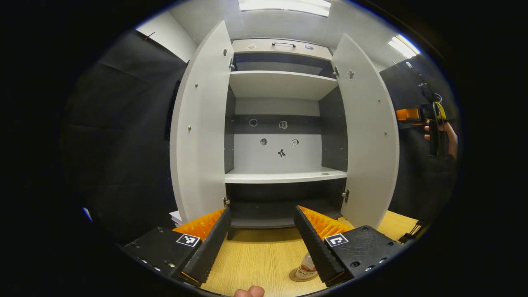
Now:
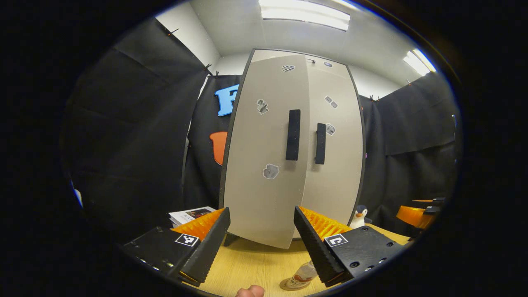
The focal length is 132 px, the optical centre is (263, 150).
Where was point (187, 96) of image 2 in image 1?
[172, 94]
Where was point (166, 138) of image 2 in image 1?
[156, 139]
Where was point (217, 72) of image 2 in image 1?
hidden
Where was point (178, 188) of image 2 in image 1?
hidden
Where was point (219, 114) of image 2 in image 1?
hidden
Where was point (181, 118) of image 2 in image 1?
[168, 116]
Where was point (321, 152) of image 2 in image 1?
moved
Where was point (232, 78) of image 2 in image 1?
hidden
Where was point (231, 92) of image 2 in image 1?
hidden
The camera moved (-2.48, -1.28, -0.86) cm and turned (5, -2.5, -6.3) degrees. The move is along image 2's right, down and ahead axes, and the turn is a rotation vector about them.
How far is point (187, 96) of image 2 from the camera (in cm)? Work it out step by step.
Match in image 1: (172, 94)
Lens distortion: too large to triangulate
Estimated depth ≈ 85.9 cm
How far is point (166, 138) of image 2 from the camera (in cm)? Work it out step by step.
Match in image 1: (156, 139)
Lens distortion: too large to triangulate
Estimated depth ≈ 72.1 cm
